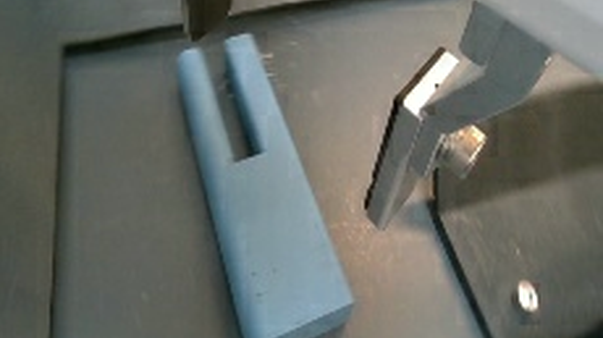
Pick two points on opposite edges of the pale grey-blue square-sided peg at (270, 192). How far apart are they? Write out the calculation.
Real size ≈ 5.1 cm
Opposite edges: (211, 208), (308, 183)
Apparent size = √((308 − 211)² + (208 − 183)²) = 100 px
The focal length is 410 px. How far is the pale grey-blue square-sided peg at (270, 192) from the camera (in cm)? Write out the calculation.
Depth = focal length × real size / apparent size = 410 × 5.1 / 100 = 20.9 cm
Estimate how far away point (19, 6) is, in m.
0.258
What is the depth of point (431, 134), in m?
0.105
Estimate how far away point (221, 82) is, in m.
0.276
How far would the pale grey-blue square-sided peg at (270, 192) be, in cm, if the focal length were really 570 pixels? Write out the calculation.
Depth = focal length × real size / apparent size = 570 × 5.1 / 100 = 29.1 cm
